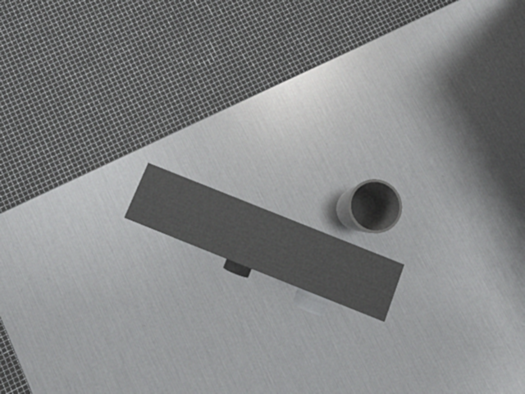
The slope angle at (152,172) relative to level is 0°.
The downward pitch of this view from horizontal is 84°.
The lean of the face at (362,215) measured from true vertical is 90°.
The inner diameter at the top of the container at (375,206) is 49 millimeters.
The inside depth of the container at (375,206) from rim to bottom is 58 millimeters.
